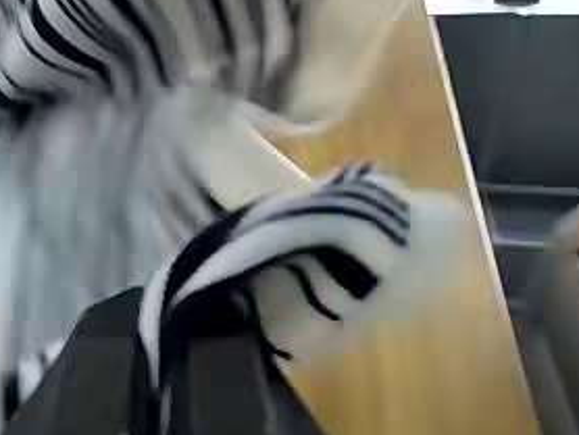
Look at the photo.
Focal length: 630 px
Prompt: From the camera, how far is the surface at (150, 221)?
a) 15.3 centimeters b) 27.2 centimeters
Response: a

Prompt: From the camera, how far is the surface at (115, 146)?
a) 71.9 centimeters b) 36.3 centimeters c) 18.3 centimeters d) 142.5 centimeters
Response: c

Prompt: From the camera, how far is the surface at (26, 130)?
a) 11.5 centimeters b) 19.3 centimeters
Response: b

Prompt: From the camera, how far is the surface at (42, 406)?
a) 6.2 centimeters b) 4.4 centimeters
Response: a

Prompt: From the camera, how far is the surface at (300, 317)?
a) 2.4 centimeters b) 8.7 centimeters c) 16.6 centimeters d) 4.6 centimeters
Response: b

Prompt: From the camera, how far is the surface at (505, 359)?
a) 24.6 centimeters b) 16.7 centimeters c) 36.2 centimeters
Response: b

